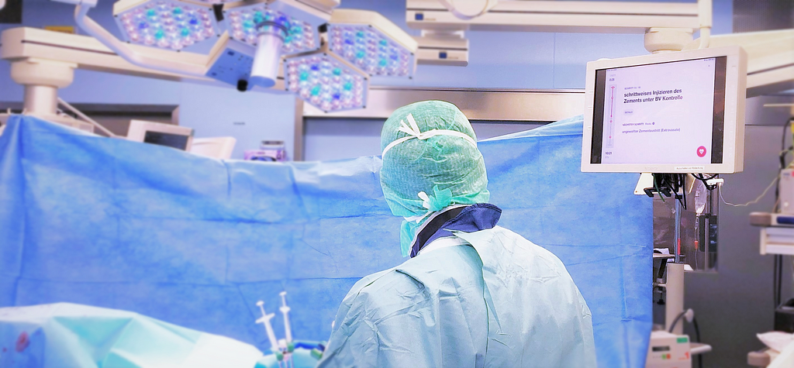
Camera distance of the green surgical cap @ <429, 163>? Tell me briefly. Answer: From where the picture was taken, the green surgical cap @ <429, 163> is about 1.387 metres away.
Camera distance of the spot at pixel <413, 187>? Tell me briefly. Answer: From where the picture was taken, the spot at pixel <413, 187> is about 1.414 metres away.
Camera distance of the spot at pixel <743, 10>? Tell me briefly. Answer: From where the picture was taken, the spot at pixel <743, 10> is about 1.469 metres away.
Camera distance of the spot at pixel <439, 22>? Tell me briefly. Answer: From where the picture was taken, the spot at pixel <439, 22> is about 2.033 metres away.
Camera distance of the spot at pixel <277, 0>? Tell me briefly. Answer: From where the picture was taken, the spot at pixel <277, 0> is about 1.916 metres away.
